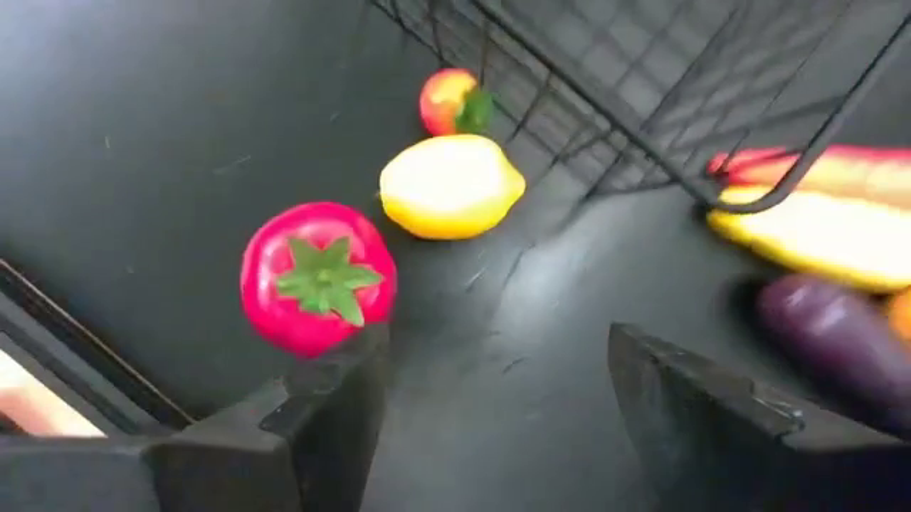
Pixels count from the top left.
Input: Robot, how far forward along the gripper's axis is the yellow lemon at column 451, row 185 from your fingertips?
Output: 11.5 centimeters.
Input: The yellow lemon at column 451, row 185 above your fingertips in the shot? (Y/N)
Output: Y.
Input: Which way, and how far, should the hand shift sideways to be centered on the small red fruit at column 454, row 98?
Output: From here, 1.3 centimeters to the left.
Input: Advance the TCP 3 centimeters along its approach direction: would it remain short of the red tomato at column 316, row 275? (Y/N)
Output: Y
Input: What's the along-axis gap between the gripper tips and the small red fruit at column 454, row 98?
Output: Still 14.6 centimeters.
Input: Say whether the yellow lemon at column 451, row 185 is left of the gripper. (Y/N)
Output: Y
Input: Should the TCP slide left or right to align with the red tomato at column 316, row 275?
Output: Left.
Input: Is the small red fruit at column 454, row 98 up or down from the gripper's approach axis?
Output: The gripper should go up.
